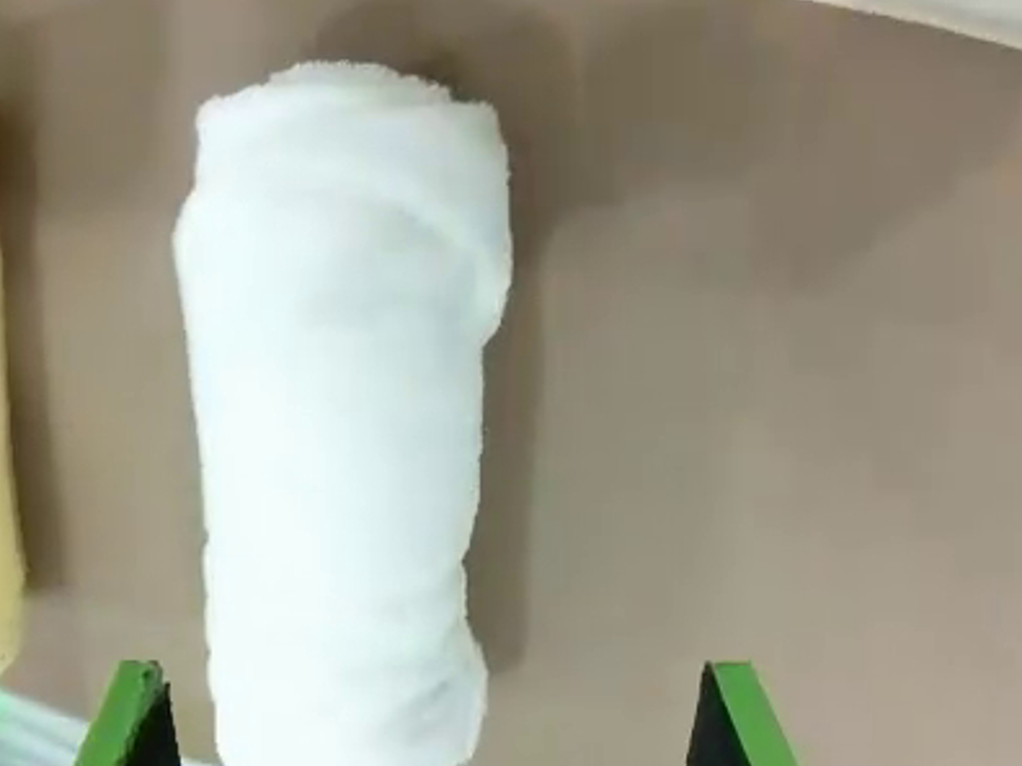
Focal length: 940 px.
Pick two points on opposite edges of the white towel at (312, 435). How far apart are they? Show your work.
Physical size ≈ 7.4 cm
Endpoints: (200, 435), (478, 435)
Size in pixels = 478 − 200 = 278 px
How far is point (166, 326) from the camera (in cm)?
31.0
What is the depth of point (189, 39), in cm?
27.2
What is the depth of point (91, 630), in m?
0.37
